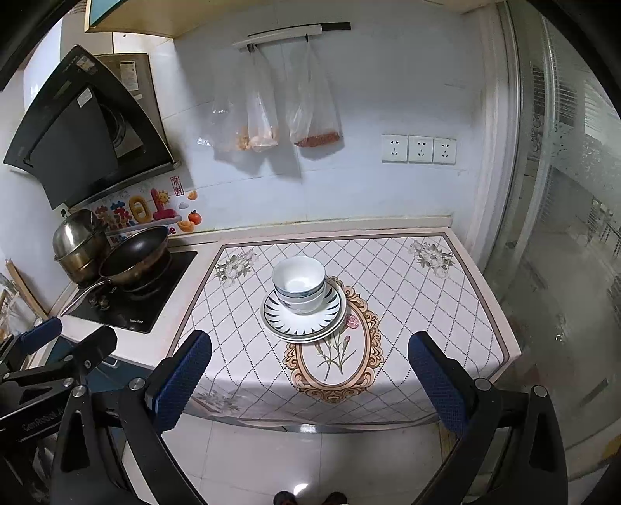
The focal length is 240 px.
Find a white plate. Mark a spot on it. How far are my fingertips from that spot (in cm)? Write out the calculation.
Where the fingertips would meet: pixel (311, 329), depth ~ 12.9 cm
White plate: pixel (300, 328), depth ~ 53.3 cm
Forward = object depth - fingertip depth = 53.3 - 12.9 = 40.4 cm
Right of the fingertips ~ -2.1 cm
Down from the fingertips ~ 11.1 cm
Straight-line distance = sqrt(forward**2 + right**2 + down**2) = sqrt(40.4**2 + (-2.1)**2 + 11.1**2) = 41.9 cm
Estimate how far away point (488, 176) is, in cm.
56.2
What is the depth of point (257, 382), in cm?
46.5
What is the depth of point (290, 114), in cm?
59.7
